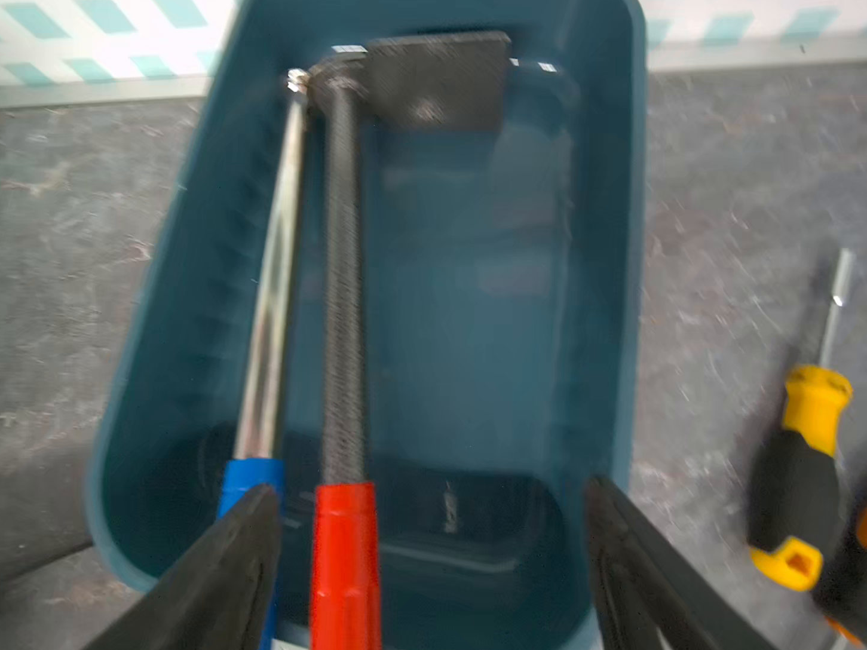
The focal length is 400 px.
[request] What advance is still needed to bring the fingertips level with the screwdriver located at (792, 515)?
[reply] 2.9 in
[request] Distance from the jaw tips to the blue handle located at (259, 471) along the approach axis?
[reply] 2.6 in
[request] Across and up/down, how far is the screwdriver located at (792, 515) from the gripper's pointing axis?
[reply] 7.2 in right / 3.8 in down
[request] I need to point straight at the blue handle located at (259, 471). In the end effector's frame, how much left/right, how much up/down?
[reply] 3.1 in left / 2.5 in down
